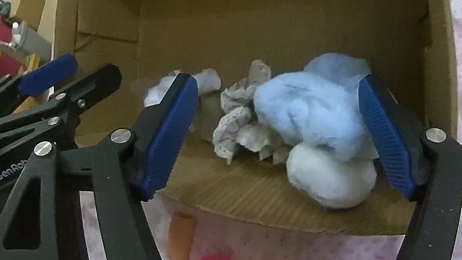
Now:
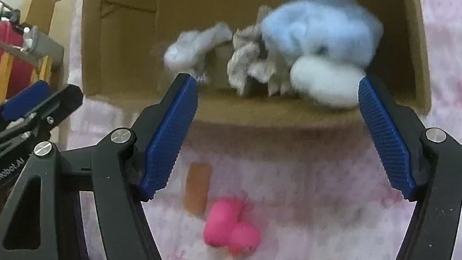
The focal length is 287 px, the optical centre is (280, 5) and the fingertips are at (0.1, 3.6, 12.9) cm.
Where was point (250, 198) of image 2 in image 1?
[236, 256]
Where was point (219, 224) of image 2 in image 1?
out of view
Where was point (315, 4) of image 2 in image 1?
[320, 78]
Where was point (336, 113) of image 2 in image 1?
[337, 215]
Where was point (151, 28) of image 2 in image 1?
[133, 60]
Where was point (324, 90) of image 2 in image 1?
[326, 196]
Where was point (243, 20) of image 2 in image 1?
[234, 67]
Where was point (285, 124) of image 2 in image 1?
[280, 225]
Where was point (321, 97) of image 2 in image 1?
[322, 201]
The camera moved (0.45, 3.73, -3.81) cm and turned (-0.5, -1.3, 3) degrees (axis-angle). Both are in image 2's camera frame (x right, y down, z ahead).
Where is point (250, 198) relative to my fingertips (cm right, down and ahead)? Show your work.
Same point in image 1: (236, 256)
Lens distortion: too large to triangulate
Depth ≈ 20.2 cm
Right of the camera ≈ -2.5 cm
Down from the camera ≈ 16.3 cm
From the fingertips = (right, down, depth) - fingertips = (-2.5, 16.3, 20.2) - (0.1, 3.6, 12.9) = (-2.6, 12.7, 7.3) cm
Would closing now pinch that exact spot? no
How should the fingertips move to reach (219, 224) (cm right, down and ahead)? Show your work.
Same point in image 1: out of view, so can't triangulate
Depth ≈ 16.4 cm
Right of the camera ≈ -4.5 cm
Down from the camera ≈ 16.3 cm
From the fingertips = (right, down, depth) - fingertips = (-4.5, 16.3, 16.4) - (0.1, 3.6, 12.9) = (-4.6, 12.7, 3.5) cm
Would closing now pinch that exact spot? no
